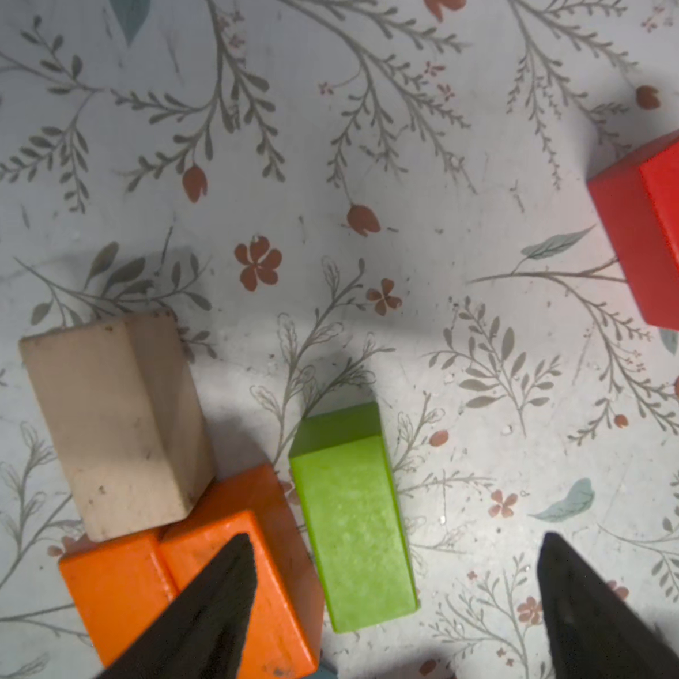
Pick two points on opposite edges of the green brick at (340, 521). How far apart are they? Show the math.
True span: about 2.9 cm
Edge pixels: (307, 528), (399, 509)
Span in pixels = sqrt((399 - 307)^2 + (528 - 509)^2) = 94 px
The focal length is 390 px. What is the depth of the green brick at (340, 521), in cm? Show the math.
Depth = focal length * true span / span in pixels = 390 * 2.9 / 94 = 12.0 cm
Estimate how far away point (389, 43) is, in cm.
12.9
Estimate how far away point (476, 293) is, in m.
0.144
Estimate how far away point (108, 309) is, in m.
0.133
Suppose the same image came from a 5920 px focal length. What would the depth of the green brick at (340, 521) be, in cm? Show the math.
Depth = focal length * true span / span in pixels = 5920 * 2.9 / 94 = 182.6 cm
